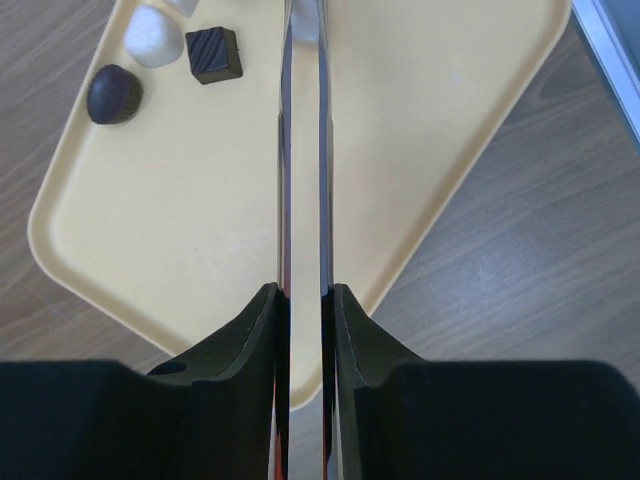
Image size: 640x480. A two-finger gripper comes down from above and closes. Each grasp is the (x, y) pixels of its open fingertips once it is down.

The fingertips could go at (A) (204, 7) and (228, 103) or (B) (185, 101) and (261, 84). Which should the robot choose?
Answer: A

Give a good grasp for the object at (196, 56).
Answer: [[178, 64], [255, 49]]

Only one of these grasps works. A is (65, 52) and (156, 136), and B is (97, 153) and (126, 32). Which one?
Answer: B

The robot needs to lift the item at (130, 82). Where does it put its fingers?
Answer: [[85, 117], [154, 81]]

